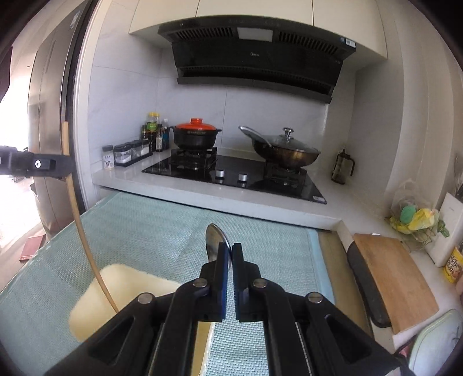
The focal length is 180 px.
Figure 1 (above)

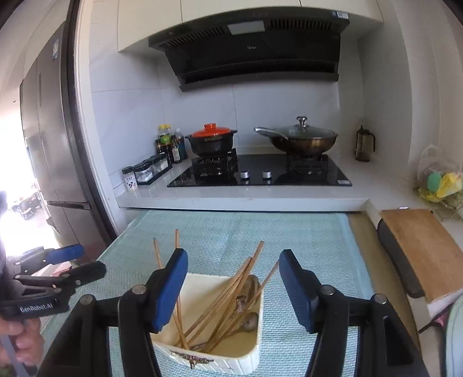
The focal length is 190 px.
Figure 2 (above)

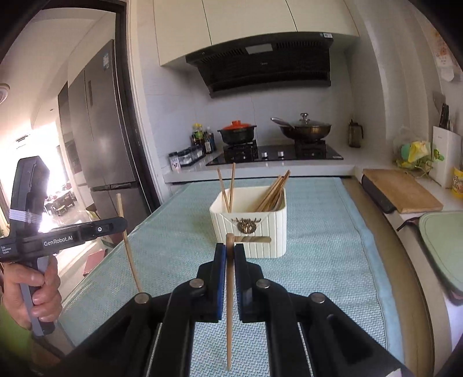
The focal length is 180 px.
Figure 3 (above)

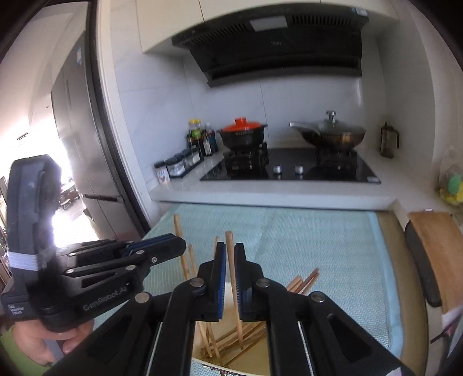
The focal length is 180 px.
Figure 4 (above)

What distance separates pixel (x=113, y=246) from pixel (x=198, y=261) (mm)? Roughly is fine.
334 mm
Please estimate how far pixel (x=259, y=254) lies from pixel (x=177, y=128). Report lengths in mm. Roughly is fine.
849 mm
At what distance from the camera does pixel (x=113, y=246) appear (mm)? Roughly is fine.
139 mm
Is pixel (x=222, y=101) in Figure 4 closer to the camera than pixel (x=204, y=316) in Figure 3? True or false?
false
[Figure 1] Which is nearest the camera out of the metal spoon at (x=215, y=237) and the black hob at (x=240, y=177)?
the metal spoon
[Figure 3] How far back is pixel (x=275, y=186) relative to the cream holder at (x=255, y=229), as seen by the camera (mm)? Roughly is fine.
74 mm
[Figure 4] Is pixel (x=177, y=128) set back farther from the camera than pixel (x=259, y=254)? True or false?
true
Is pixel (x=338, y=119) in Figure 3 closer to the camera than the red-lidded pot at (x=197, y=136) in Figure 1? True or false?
false
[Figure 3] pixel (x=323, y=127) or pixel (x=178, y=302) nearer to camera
pixel (x=178, y=302)
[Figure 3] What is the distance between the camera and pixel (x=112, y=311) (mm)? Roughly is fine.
278 mm
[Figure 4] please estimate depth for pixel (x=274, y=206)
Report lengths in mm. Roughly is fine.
578 mm
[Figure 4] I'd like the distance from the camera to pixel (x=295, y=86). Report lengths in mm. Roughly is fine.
792 mm
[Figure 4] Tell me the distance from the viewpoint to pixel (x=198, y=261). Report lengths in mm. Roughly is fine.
450 mm
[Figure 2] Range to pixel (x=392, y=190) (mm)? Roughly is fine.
525 mm
